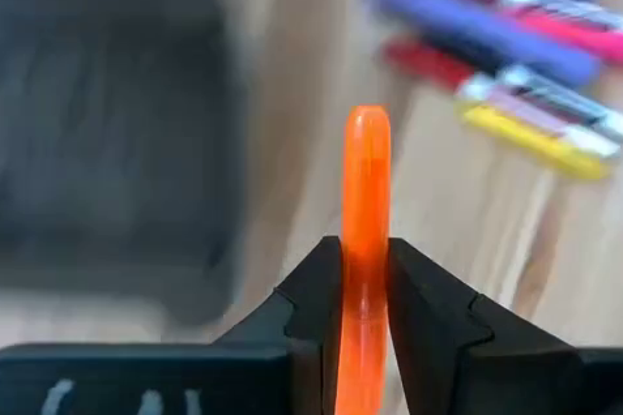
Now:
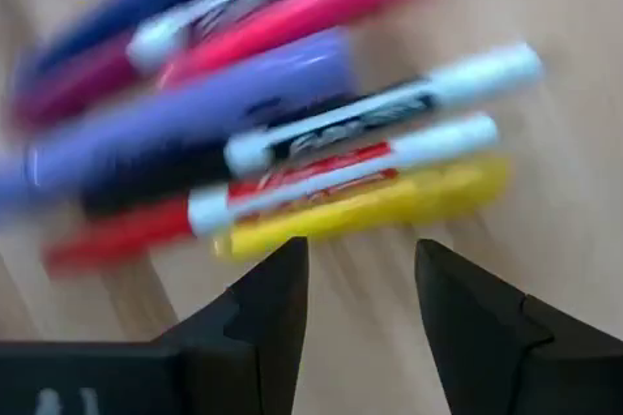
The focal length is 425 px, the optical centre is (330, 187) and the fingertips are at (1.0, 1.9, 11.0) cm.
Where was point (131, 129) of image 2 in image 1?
[474, 22]
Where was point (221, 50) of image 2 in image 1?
[535, 27]
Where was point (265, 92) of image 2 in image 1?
[547, 58]
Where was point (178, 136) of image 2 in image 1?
[495, 44]
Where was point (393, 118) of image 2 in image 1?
[580, 113]
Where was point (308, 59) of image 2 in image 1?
[571, 60]
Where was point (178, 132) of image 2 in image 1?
[498, 45]
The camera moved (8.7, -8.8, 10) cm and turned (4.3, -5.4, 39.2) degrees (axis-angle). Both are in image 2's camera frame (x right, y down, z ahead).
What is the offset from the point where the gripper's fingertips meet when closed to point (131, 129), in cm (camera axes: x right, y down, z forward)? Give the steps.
Same point in image 1: (474, 22)
Lens distortion: small
Without the rotation = (474, 22) rotated by (-4.3, 5.4, -39.2) degrees = (384, -13)
Parallax in x = 384 - 131 = 253 px
Pixels from centre = 384 - 330 = 54 px
Depth = (focal length · move right - pixels from centre · move ahead) / parallax = (425 · 8.7 - 54 · 10) / 253 = (3697.5 - 540) / 253 = 3157.5 / 253 = 12.5 cm
Right of the camera = (x - centre x) · depth / focal length = (131 - 330) · 12.5 / 425 = -5.9 cm
Down from the camera = (y - centre y) · depth / focal length = (129 - 187) · 12.5 / 425 = -1.7 cm
From the fingertips = (right, down, depth) - fingertips = (-5.9, -1.7, 12.5) - (1.0, 1.9, 11.0) = (-6.9, -3.6, 1.5) cm
If I closed now, would that point be between the fingertips? no
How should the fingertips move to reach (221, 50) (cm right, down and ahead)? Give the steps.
Same point in image 1: (535, 27)
Lens distortion: small
Without the rotation = (535, 27) rotated by (-4.3, 5.4, -39.2) degrees = (435, -50)
Parallax in x = 435 - 221 = 214 px
Pixels from centre = 435 - 330 = 105 px
Depth = (focal length · move right - pixels from centre · move ahead) / parallax = (425 · 8.7 - 105 · 10) / 214 = (3697.5 - 1050) / 214 = 2647.5 / 214 = 12.4 cm
Right of the camera = (x - centre x) · depth / focal length = (221 - 330) · 12.4 / 425 = -3.2 cm
Down from the camera = (y - centre y) · depth / focal length = (50 - 187) · 12.4 / 425 = -4.0 cm
From the fingertips = (right, down, depth) - fingertips = (-3.2, -4.0, 12.4) - (1.0, 1.9, 11.0) = (-4.2, -5.9, 1.4) cm
If I closed now, would that point be between the fingertips? no
